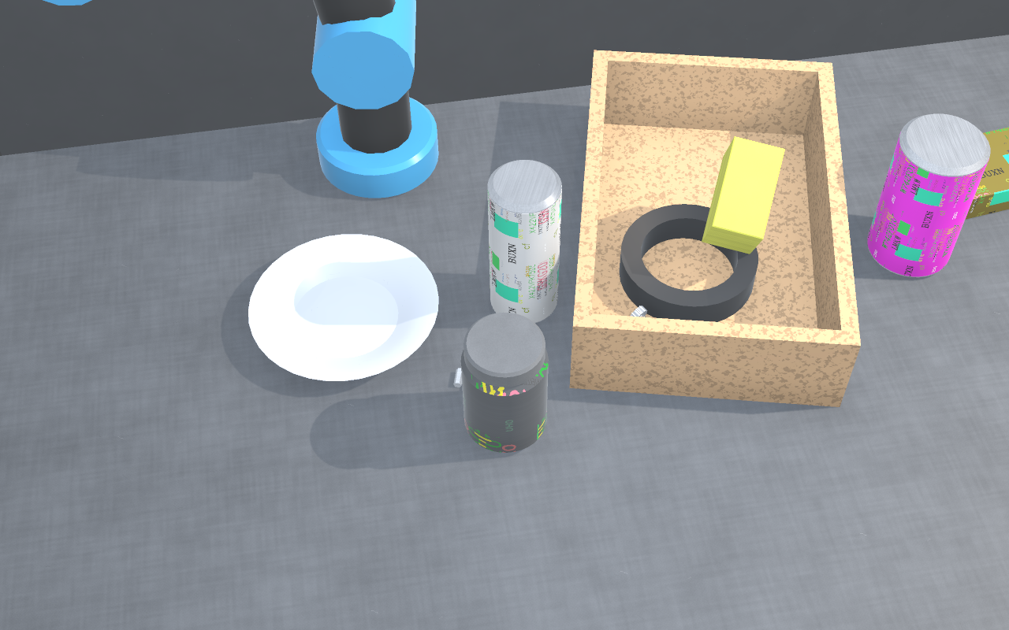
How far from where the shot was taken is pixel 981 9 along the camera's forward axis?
1631 millimetres

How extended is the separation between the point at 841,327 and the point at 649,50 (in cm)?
77.1

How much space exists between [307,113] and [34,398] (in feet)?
2.297

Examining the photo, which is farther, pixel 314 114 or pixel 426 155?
pixel 314 114

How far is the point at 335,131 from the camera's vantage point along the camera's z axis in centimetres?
108.7

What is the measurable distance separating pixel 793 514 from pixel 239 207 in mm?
518

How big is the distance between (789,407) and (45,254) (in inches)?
23.88

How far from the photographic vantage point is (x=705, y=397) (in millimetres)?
954

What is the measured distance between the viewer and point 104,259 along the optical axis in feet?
3.431

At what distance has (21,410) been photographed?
37.50 inches

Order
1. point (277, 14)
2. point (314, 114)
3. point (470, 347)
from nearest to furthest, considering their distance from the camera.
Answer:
1. point (470, 347)
2. point (277, 14)
3. point (314, 114)

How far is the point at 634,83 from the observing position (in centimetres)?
109.7

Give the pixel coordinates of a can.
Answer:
[524,239]

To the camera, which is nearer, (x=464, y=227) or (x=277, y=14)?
(x=464, y=227)

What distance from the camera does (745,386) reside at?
939 millimetres

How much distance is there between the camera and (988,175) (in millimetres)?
1061

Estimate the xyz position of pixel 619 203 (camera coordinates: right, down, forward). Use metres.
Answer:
(0.096, -0.094, 1.076)

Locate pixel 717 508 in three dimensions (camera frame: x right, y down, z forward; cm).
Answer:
(14.9, 13.5, 89.6)

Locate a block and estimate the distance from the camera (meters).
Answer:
(743, 195), 0.953 meters
